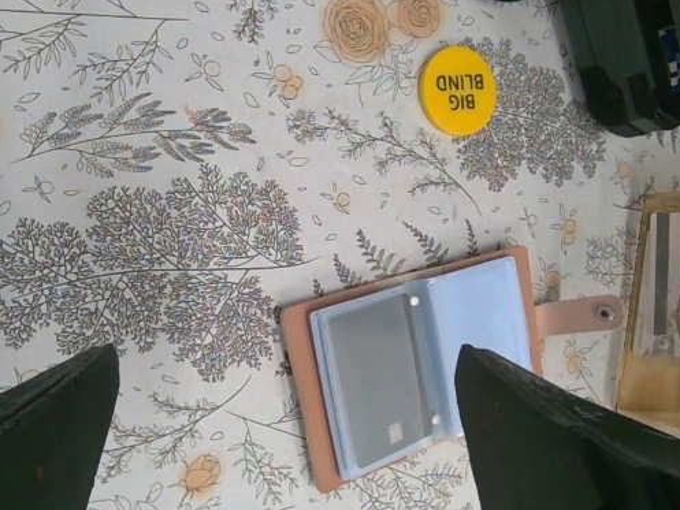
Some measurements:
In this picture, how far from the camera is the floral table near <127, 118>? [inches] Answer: ~11 in
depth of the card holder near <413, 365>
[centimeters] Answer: ~33 cm
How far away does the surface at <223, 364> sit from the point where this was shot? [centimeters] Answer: ~29 cm
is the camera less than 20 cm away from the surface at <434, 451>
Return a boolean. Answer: False
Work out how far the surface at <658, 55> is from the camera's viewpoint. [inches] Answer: ~13 in
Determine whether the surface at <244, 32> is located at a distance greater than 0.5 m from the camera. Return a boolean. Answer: False
